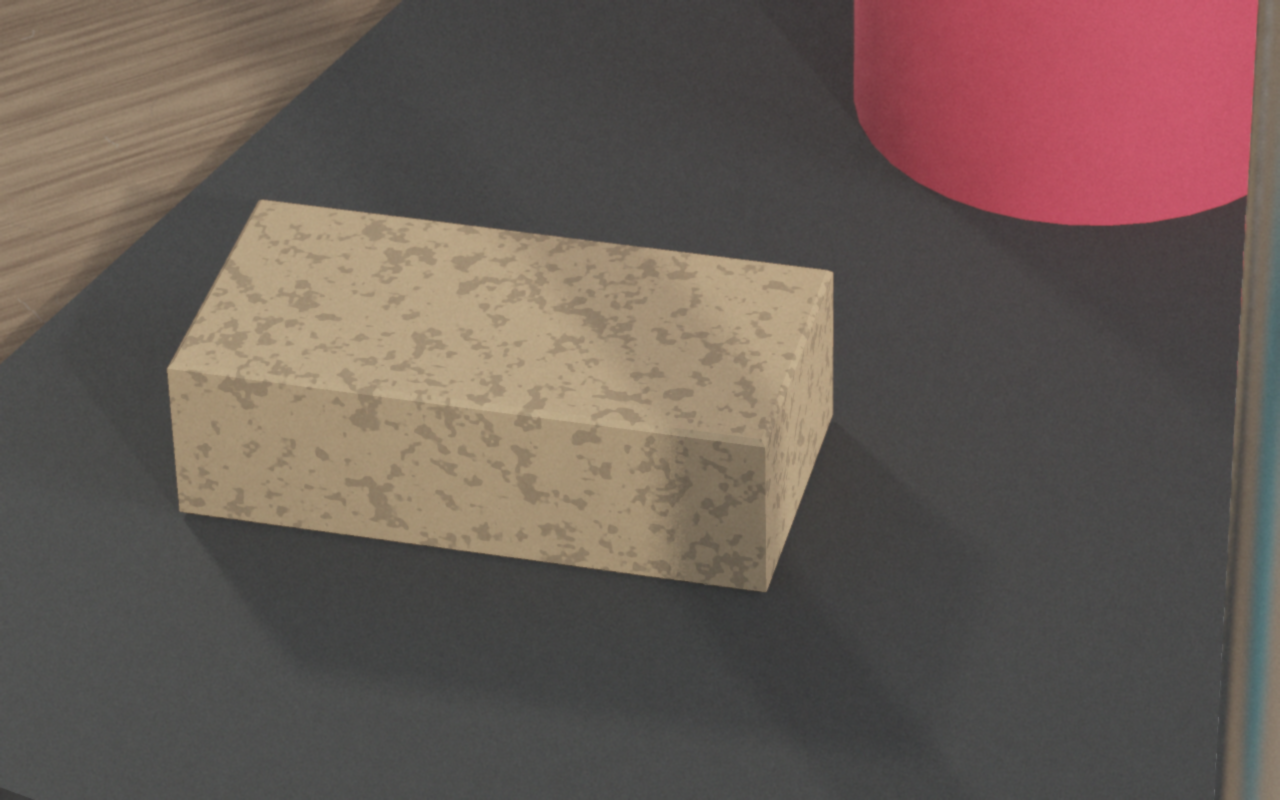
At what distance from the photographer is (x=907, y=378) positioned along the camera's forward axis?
0.86 metres

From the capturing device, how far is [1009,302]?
2.875 feet

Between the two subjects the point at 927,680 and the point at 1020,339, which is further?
the point at 1020,339

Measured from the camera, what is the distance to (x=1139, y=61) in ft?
2.87

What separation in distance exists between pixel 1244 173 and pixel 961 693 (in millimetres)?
139

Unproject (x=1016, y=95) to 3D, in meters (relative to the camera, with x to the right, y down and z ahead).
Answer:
(0.061, -0.049, 0.882)

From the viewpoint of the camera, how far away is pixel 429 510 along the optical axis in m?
0.82

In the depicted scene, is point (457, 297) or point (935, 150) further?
point (935, 150)

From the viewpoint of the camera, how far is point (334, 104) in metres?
0.93

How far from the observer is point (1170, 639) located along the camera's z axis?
0.81 m

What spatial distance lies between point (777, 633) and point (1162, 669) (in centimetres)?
5.7

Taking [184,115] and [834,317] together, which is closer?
[834,317]

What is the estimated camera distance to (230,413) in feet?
2.69

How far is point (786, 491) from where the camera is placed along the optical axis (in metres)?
0.82

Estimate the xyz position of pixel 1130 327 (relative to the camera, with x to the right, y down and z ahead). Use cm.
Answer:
(7.8, -1.2, 87.0)

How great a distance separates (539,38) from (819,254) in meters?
0.08

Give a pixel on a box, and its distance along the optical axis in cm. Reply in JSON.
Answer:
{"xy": [505, 394], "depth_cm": 81.0}

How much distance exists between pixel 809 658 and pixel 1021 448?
6.1cm
